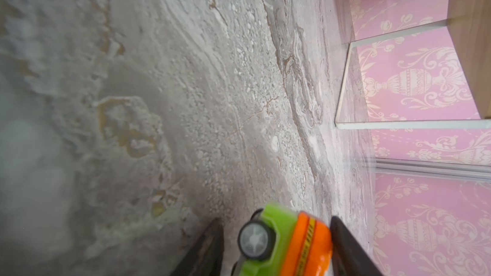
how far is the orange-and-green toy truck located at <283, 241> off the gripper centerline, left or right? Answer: right by 0.004m
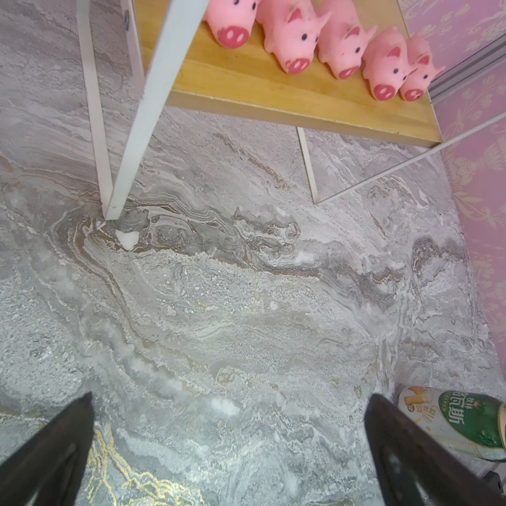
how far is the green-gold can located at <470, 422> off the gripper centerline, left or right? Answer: right by 0.278m
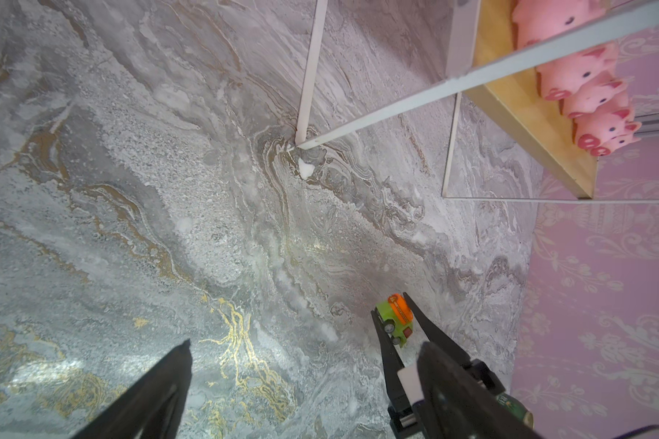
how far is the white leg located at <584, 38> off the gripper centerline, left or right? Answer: right by 0.097m
